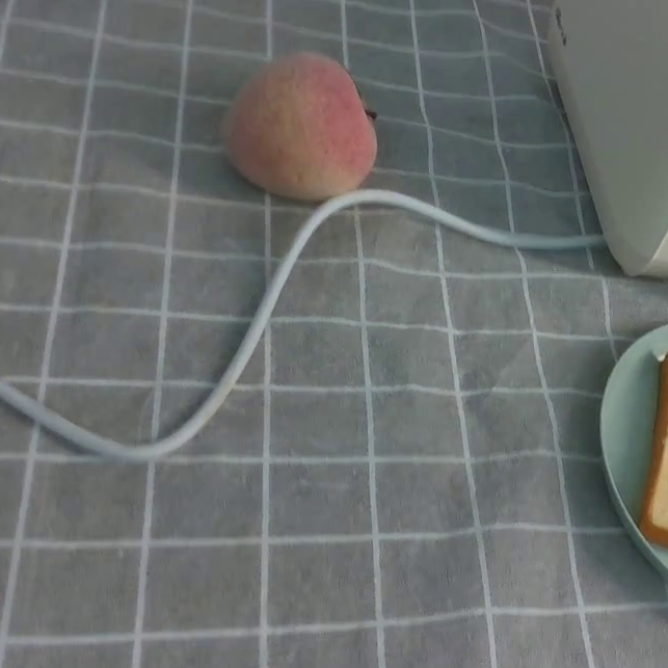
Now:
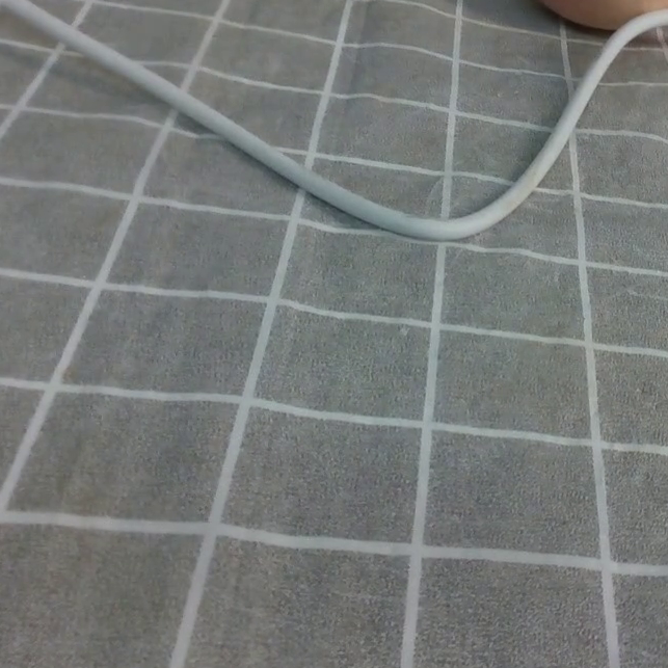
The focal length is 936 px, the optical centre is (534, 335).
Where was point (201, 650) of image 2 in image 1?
out of view
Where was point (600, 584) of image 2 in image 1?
out of view
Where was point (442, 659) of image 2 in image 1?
out of view
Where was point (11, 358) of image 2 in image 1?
out of view
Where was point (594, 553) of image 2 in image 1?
out of view
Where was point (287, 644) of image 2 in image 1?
out of view
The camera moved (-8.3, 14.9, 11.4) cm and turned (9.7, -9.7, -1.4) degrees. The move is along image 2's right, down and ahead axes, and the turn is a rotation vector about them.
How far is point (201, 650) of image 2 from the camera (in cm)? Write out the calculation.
Same point in image 1: out of view, so can't triangulate
Depth ~ 18.4 cm
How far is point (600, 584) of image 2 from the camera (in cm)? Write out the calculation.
Same point in image 1: out of view, so can't triangulate
Depth ~ 21.6 cm
